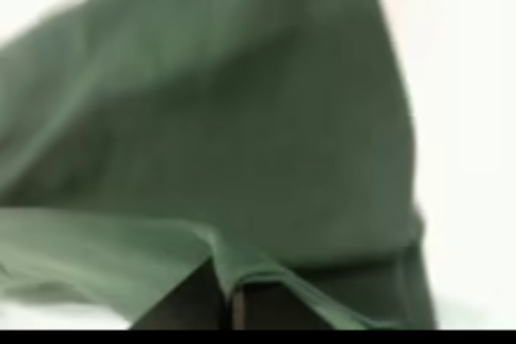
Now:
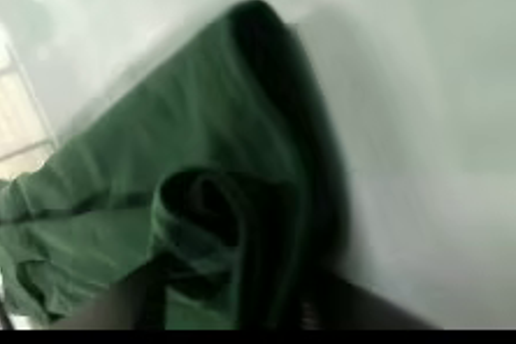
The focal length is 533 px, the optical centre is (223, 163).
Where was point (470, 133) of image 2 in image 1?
out of view
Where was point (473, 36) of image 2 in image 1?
out of view
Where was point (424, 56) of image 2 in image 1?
out of view
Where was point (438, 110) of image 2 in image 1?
out of view
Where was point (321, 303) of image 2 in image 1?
on the gripper
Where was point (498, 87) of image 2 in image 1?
out of view
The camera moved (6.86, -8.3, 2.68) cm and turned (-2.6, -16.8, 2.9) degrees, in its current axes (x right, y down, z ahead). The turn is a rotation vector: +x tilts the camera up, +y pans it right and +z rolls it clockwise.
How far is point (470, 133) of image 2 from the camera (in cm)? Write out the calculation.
In image 1: out of view, so can't triangulate
Estimated depth ≈ 11.2 cm
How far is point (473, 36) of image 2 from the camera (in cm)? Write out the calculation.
In image 1: out of view, so can't triangulate
Estimated depth ≈ 10.2 cm
